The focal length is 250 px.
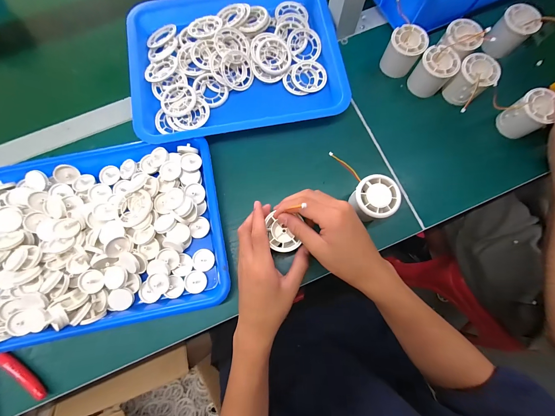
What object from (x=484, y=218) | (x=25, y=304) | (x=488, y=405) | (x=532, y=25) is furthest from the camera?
(x=484, y=218)

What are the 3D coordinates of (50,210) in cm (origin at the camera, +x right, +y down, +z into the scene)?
(-33.2, 0.3, 37.0)

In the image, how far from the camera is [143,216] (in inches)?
13.94

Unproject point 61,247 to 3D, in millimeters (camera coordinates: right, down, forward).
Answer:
(-298, 54, 349)

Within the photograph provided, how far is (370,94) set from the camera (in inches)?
17.75

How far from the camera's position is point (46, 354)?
1.130 feet

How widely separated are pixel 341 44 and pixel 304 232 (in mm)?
362

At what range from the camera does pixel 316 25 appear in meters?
0.440

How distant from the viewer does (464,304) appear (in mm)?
669

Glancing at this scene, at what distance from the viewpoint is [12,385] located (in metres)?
0.334

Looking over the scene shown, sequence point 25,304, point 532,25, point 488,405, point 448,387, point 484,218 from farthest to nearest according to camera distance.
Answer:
point 484,218
point 532,25
point 25,304
point 448,387
point 488,405

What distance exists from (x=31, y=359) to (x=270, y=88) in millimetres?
523

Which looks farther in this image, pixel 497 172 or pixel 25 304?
pixel 497 172

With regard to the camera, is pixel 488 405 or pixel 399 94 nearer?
pixel 488 405

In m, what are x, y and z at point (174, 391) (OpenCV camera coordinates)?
(-0.327, 0.583, 0.806)

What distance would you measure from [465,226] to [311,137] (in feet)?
1.344

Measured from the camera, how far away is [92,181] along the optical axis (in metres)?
0.388

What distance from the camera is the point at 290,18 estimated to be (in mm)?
431

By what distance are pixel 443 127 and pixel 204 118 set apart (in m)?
0.415

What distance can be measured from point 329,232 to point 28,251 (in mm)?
397

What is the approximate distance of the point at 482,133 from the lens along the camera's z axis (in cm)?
43.1

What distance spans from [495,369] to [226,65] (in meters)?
0.544

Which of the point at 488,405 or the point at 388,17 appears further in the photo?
the point at 388,17
